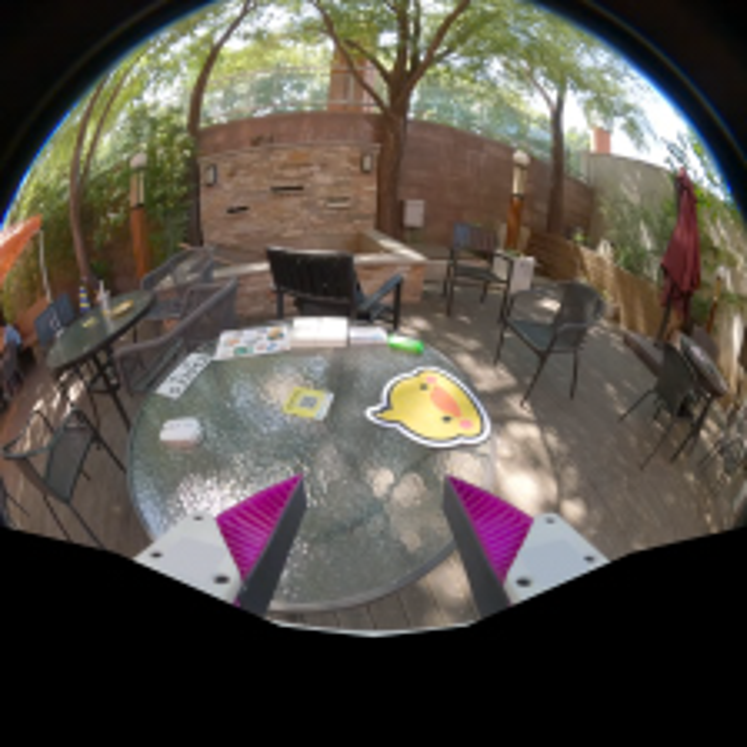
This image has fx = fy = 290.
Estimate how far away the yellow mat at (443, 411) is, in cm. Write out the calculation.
Physical size ≈ 24.1 cm
Edges: (386, 385), (489, 433)
Size in the image = √((489 - 386)² + (433 - 385)²) = 114 px
Depth = focal length · physical size / size in the image = 290 · 24.1 / 114 = 61.3 cm
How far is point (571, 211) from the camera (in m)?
4.60
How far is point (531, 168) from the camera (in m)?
3.92
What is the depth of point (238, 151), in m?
2.79
